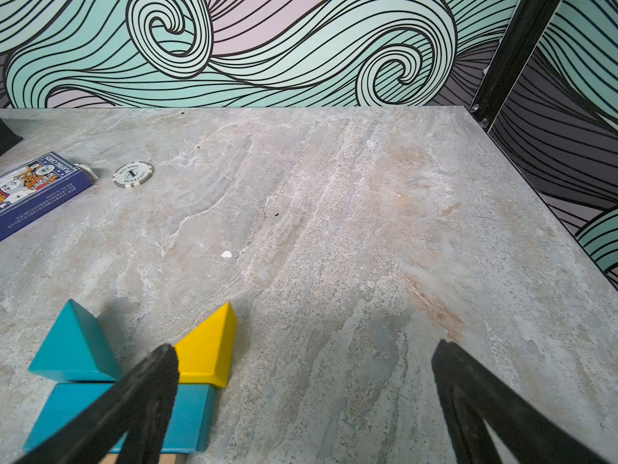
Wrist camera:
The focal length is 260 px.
Q: What distance is pixel 401,298 from the camera at?
A: 0.198 meters.
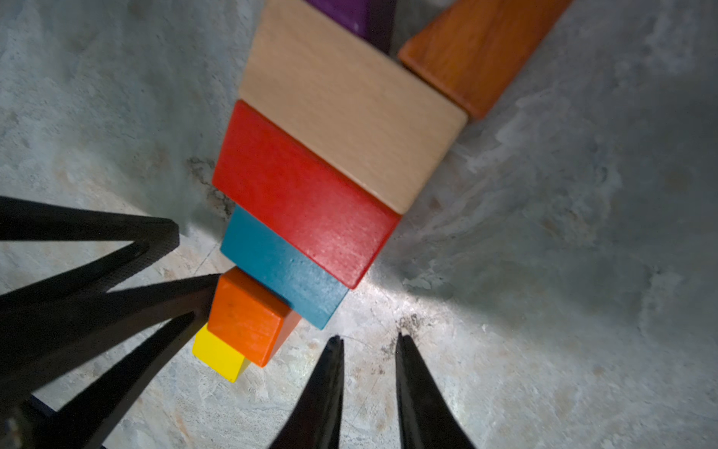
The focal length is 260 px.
Q: What distance is pixel 315,104 from the camera at?
A: 0.069 meters.
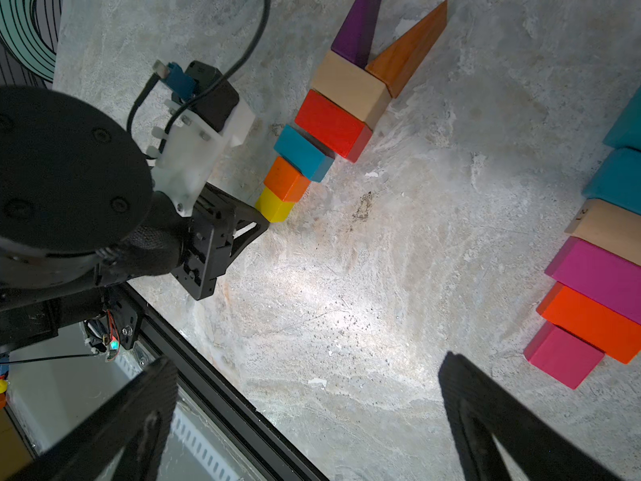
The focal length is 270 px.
Q: What distance is pixel 117,356 from the camera at?
A: 0.401 meters.
